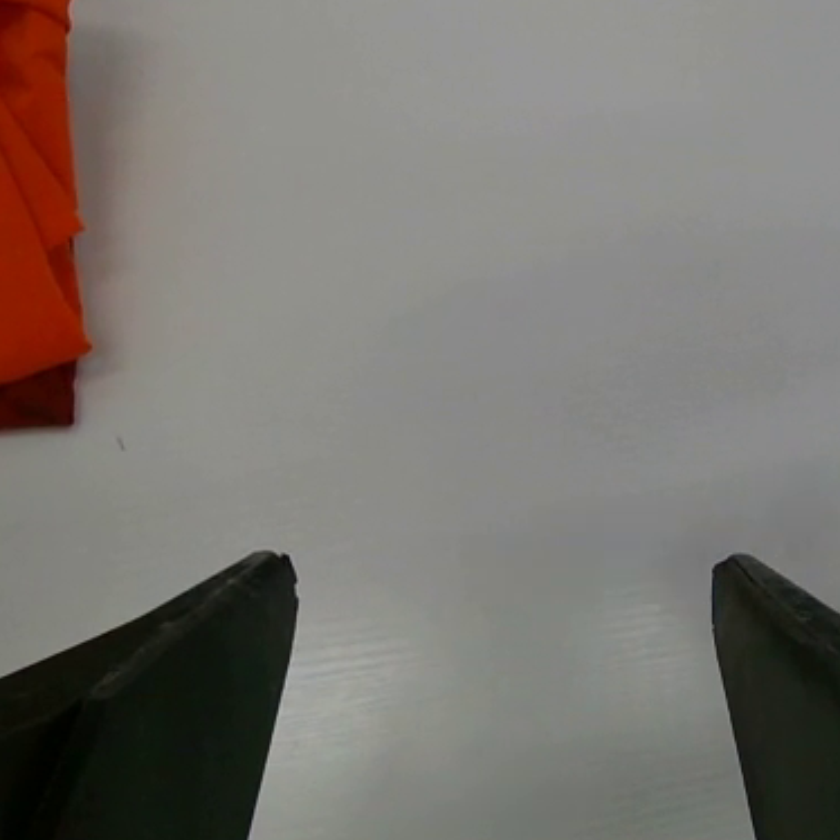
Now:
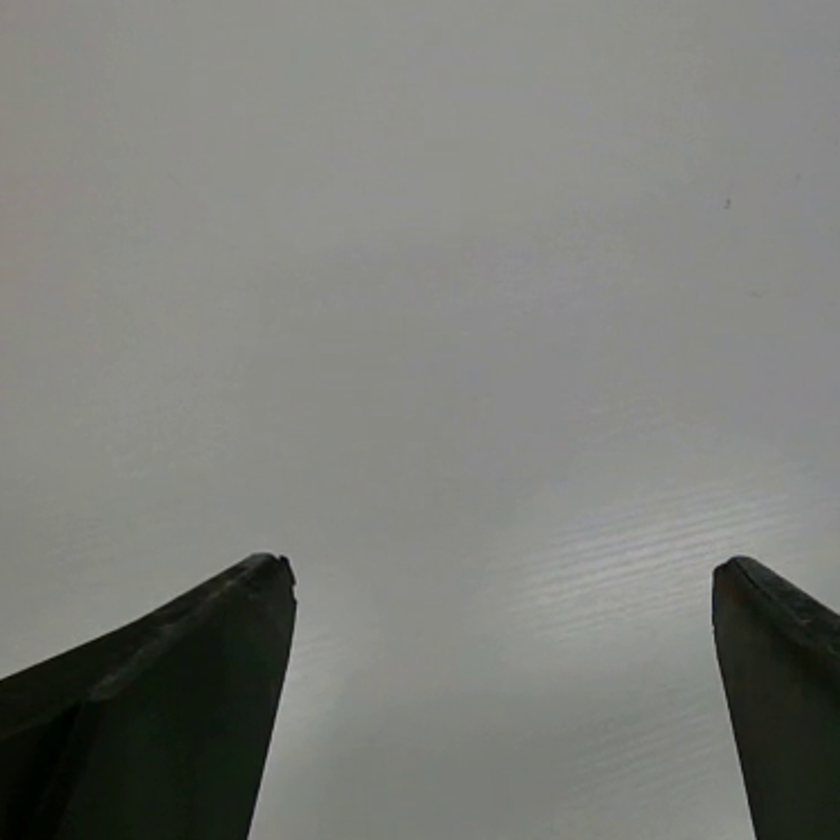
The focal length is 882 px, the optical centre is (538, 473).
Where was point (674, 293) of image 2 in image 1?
[809, 340]
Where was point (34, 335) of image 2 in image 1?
[206, 342]
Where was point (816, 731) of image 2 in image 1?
on the gripper
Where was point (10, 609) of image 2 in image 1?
[162, 591]
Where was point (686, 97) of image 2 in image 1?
[832, 150]
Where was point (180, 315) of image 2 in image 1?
[336, 332]
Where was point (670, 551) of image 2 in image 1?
hidden
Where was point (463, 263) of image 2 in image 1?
[603, 300]
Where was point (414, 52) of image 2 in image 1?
[570, 98]
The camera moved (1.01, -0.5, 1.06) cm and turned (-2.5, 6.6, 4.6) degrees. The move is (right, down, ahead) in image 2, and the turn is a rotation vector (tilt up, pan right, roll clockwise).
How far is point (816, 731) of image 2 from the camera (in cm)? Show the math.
Same point in image 1: it moves with the camera, so can't triangulate
Depth by eye: about 9.5 cm
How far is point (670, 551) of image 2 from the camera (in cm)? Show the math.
Same point in image 1: hidden, so can't triangulate
Depth by eye: about 38.8 cm
